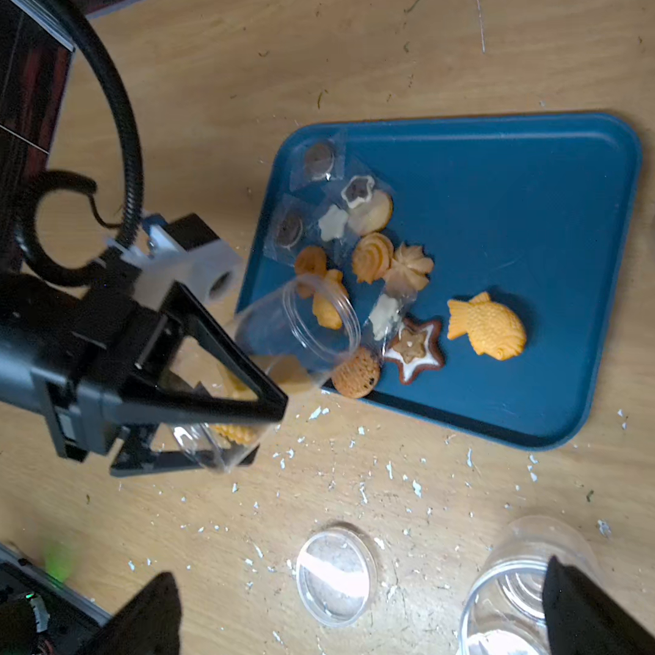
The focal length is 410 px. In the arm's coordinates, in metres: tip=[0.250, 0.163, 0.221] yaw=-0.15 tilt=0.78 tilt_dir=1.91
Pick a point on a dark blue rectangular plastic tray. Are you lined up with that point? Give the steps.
Dark blue rectangular plastic tray: at (556, 218)
Going straight down, the gripper lands at: (491, 498)
Error right in the image ≈ 0.056 m
Error up in the image ≈ 0.182 m
Image right, in the arm's axes = (cos(yaw), sin(yaw)) = (cos(-0.15), sin(-0.15)) = (0.989, -0.149)
Image up, in the arm's axes = (-sin(yaw), cos(yaw)) = (0.149, 0.989)
Move = error right · image right + error up · image up = 0.056 · (0.989, -0.149) + 0.182 · (0.149, 0.989) = (0.083, 0.172) m
Target = tip + move = (0.250, 0.163) + (0.083, 0.172) = (0.333, 0.335) m
Length of the move = √(0.083² + 0.172²) = 0.191 m
Lined up (within 0.02 m)? 0.191 ≥ 0.02, so no
